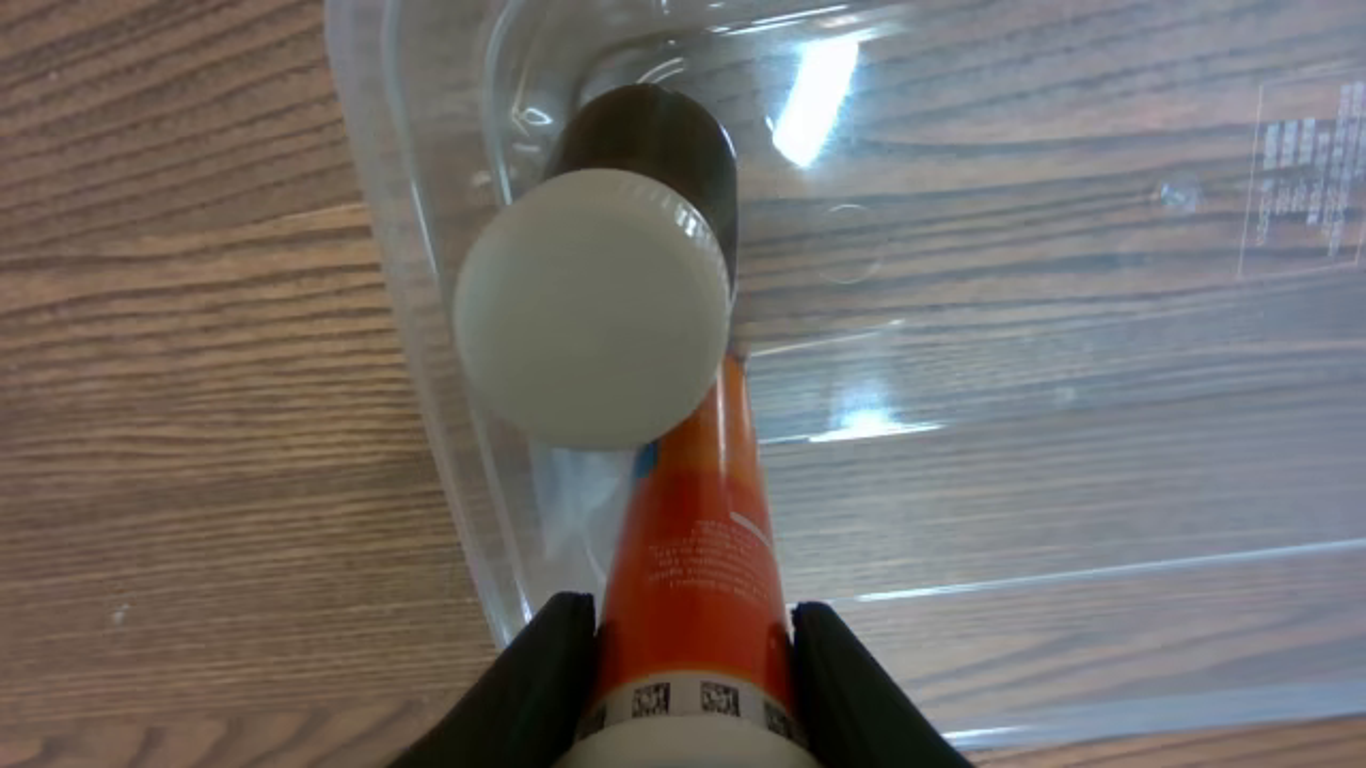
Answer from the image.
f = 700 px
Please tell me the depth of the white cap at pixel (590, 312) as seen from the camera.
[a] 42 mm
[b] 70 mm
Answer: b
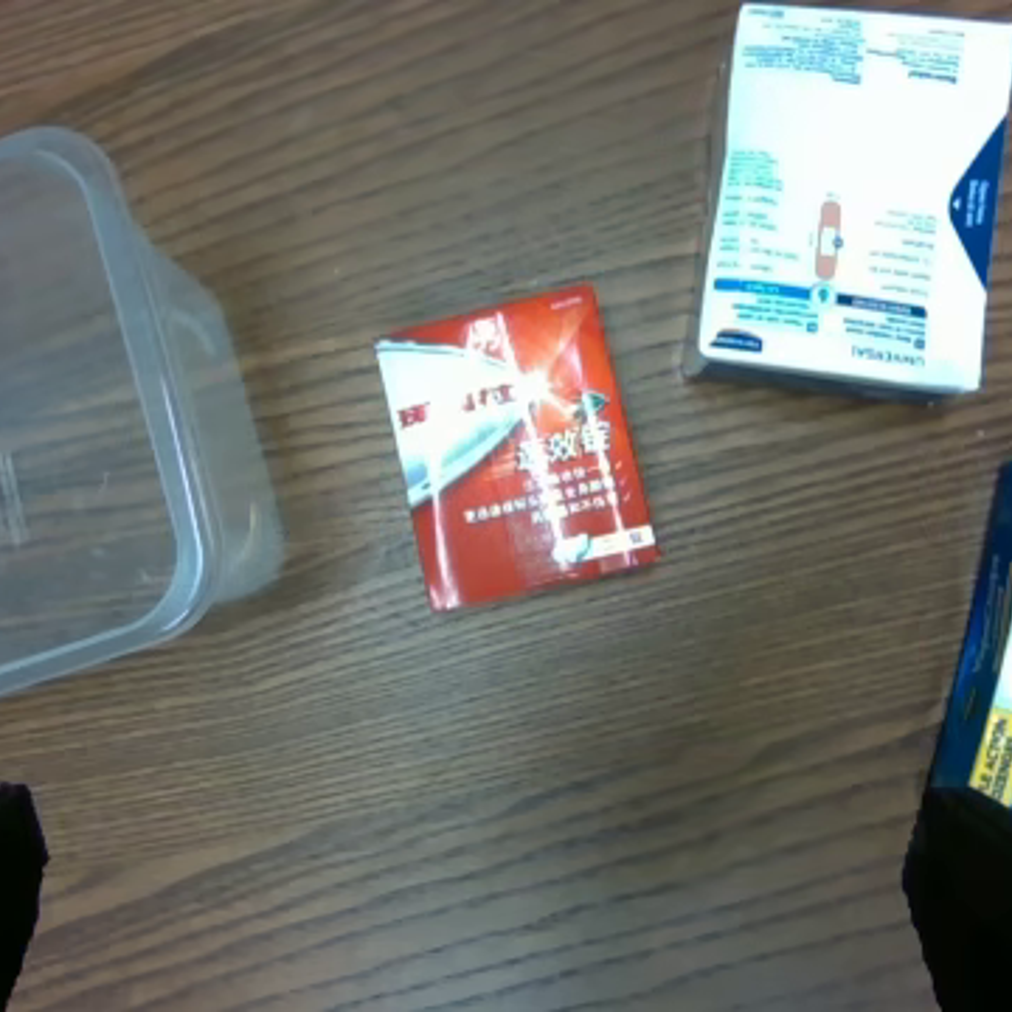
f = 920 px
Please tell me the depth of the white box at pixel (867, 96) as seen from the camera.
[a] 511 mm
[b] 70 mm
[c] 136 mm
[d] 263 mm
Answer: d
